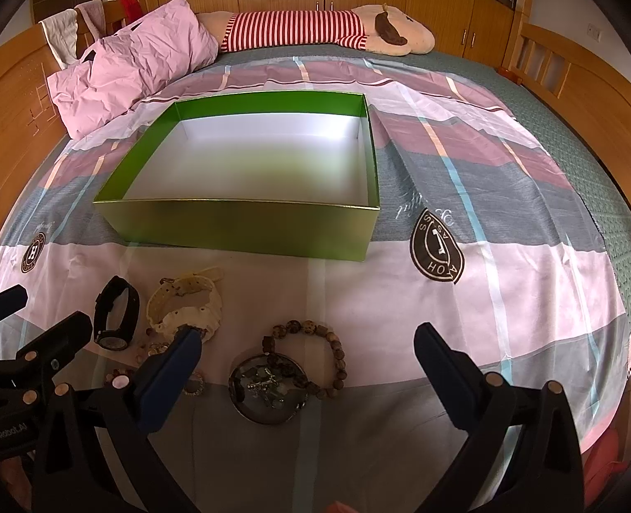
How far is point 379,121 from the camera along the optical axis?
0.352 m

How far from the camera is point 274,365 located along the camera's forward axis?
0.171m

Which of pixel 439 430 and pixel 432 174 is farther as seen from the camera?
pixel 432 174

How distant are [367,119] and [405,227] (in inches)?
4.73

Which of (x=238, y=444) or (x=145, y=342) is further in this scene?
(x=145, y=342)

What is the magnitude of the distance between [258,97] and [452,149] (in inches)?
11.60

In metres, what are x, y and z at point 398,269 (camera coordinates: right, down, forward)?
(0.075, 0.012, 0.223)

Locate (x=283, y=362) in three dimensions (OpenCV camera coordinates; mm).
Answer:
(-23, 78, 175)

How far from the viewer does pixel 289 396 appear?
16.7 centimetres

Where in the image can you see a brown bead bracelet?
(313, 357)

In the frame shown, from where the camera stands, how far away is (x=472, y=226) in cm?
25.1

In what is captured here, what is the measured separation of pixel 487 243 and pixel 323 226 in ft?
0.637

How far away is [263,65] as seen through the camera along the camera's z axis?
527 millimetres

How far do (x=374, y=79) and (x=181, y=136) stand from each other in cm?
42.9

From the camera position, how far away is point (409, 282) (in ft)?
0.708

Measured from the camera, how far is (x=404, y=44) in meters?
0.615

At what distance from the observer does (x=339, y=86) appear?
441mm

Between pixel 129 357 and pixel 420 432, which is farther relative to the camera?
pixel 129 357
